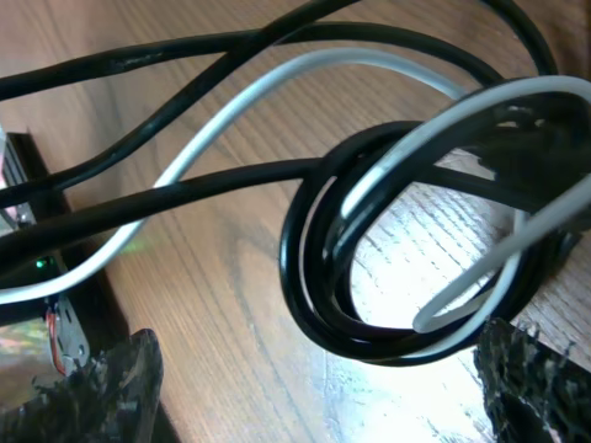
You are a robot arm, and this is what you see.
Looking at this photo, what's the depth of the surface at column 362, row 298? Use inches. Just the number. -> 7
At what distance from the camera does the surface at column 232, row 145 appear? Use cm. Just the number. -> 22
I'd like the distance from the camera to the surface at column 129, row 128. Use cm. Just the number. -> 30
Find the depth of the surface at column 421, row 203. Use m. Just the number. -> 0.15
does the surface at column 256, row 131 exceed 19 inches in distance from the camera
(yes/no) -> No.
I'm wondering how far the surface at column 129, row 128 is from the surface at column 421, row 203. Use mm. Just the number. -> 238
